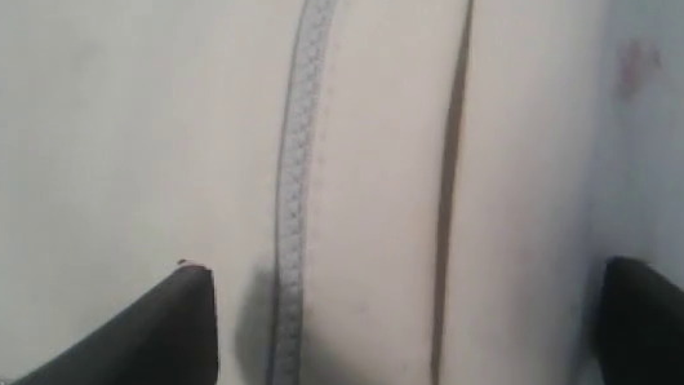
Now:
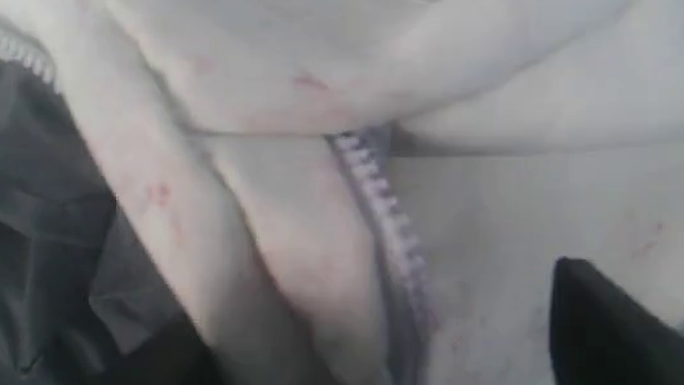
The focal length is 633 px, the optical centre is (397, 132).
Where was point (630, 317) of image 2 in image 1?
on the gripper
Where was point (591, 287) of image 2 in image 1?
on the gripper
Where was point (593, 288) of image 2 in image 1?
on the gripper
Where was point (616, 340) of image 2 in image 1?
on the gripper
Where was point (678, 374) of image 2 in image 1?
on the gripper
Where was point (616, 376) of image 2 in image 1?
on the gripper
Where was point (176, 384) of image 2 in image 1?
on the gripper
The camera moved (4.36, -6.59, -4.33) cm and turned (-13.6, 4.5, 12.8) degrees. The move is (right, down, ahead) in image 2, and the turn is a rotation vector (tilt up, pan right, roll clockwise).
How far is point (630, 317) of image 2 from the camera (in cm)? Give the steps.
Match in image 1: it moves with the camera, so can't triangulate
Estimated depth ≈ 9.3 cm
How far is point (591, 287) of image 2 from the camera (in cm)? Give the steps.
Match in image 1: it moves with the camera, so can't triangulate
Estimated depth ≈ 10.2 cm
